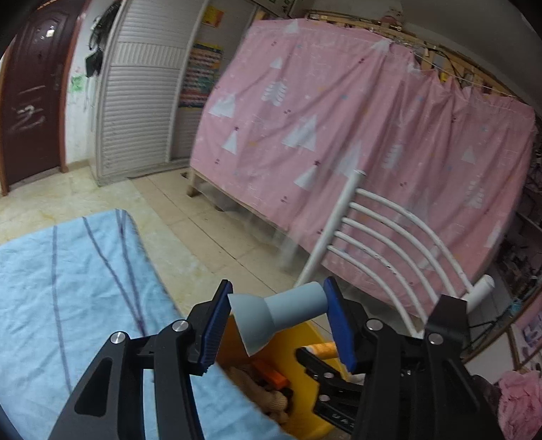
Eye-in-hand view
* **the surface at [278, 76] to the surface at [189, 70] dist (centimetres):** 102
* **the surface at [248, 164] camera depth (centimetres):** 130
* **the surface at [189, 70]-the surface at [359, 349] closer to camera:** surface at [359, 349]
